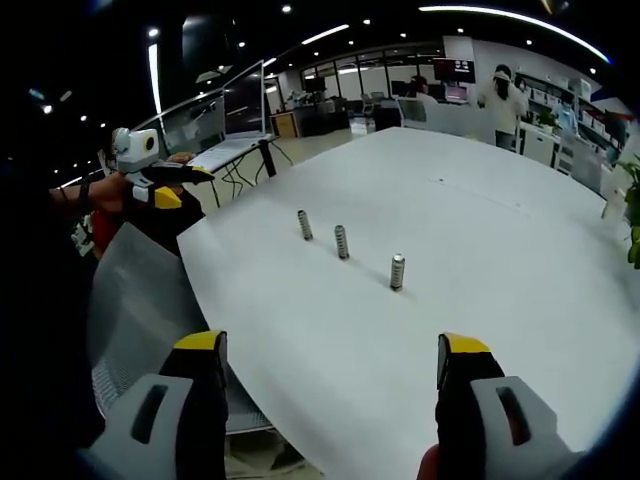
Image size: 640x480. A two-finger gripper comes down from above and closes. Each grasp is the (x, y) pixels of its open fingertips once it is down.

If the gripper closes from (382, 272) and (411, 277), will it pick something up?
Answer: Yes

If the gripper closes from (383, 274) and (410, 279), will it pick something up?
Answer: Yes

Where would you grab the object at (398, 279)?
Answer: [[376, 275], [417, 273]]

